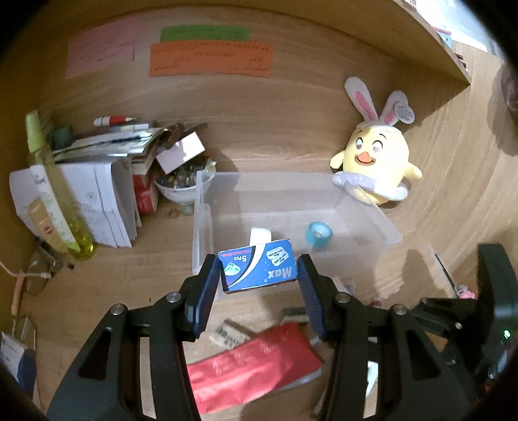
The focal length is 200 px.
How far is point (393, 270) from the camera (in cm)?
26.2
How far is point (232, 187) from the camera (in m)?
0.296
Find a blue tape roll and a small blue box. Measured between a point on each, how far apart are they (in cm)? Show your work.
Blue tape roll: at (319, 234), depth: about 29.1 cm
Small blue box: at (259, 273), depth: about 11.0 cm
Offset across the image: about 9.1 cm
Depth offset = 29.1 - 11.0 = 18.1 cm
Total distance = sqrt(offset across the image^2 + depth offset^2) = sqrt(9.1^2 + 18.1^2) = 20.3 cm
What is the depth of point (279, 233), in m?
0.307
